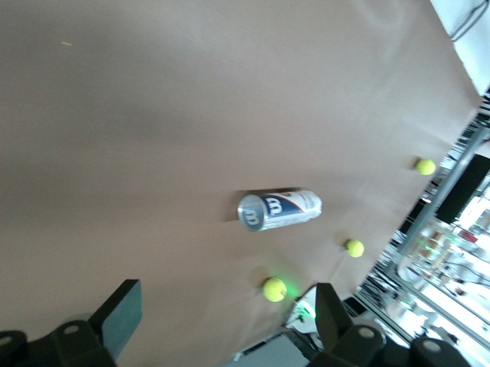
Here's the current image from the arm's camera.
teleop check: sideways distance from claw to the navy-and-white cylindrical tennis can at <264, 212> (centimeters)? 4.4 right
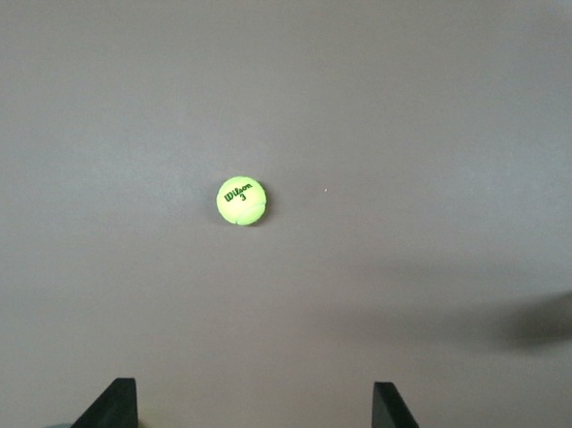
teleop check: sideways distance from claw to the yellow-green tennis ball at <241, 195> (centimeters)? 4.3 left
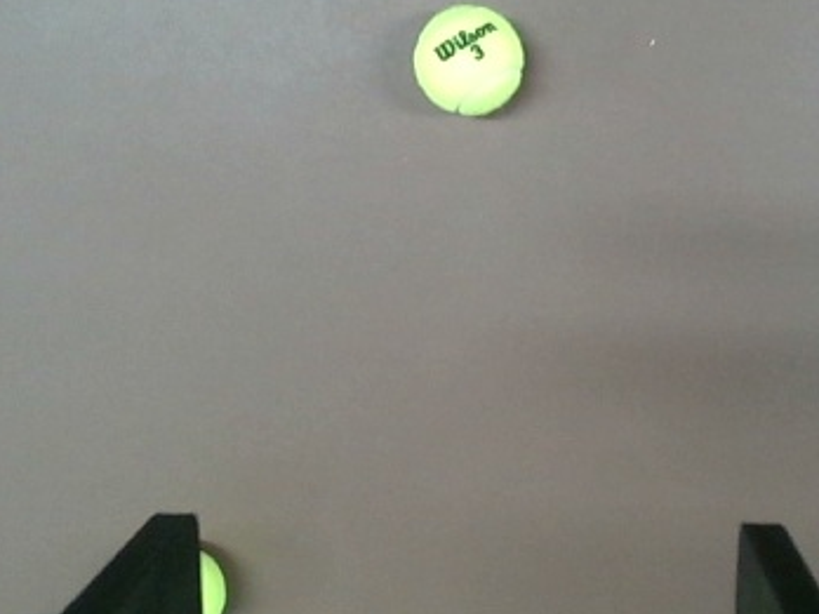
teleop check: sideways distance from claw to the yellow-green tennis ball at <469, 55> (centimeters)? 2.6 left
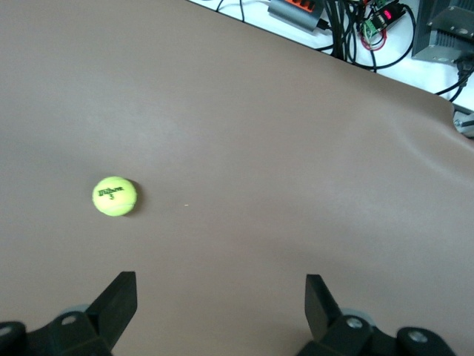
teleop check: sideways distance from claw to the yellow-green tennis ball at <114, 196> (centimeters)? 19.9 left
